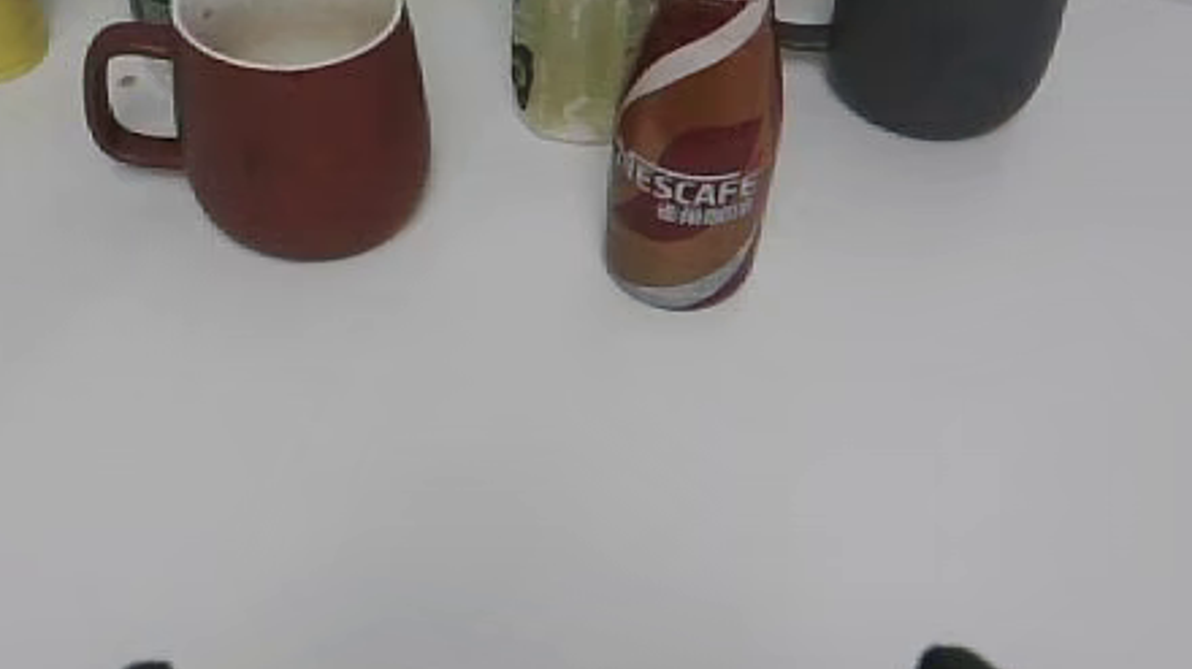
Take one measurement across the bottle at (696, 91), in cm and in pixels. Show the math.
Physical size: about 4.8 cm
Endpoints: (632, 82), (782, 105)
Size in pixels = sqrt((782 - 632)^2 + (105 - 82)^2) = 152 px
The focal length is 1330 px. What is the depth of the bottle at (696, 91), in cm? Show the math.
Distance from the camera = focal length * physical size / size in pixels = 1330 * 4.8 / 152 = 42.0 cm
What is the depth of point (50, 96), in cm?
53.1
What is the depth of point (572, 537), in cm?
41.5
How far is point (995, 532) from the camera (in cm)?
42.4
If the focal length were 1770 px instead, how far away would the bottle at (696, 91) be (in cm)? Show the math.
Distance from the camera = focal length * physical size / size in pixels = 1770 * 4.8 / 152 = 55.9 cm
